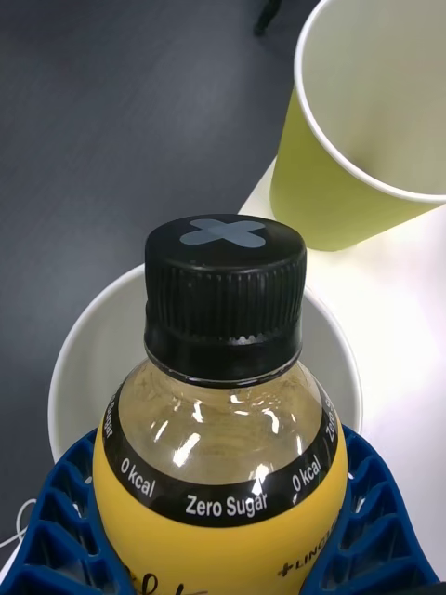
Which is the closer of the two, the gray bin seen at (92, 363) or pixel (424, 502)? the gray bin seen at (92, 363)
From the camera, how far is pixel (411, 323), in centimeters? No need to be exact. around 50 cm
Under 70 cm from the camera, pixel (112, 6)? no
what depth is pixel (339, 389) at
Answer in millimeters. around 265 mm
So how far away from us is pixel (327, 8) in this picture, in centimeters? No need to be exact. around 29 cm
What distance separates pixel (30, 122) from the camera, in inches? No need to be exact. around 51 in
